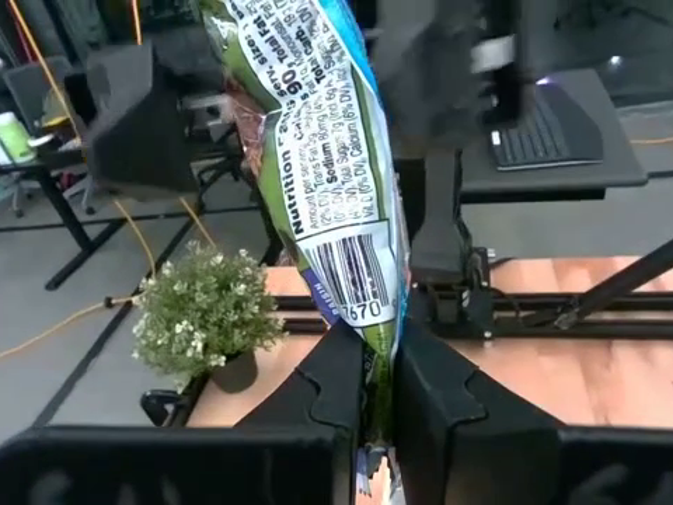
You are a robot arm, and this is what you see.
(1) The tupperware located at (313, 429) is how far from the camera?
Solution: can't see any tupperware
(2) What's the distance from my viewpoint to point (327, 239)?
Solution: 98 mm
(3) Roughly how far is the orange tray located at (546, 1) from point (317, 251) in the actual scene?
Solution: no orange tray in this image
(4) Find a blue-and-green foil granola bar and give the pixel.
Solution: (318, 155)
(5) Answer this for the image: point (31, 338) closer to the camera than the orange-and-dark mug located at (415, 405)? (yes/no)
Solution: orange-and-dark mug not visible
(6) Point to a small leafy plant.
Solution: (206, 316)
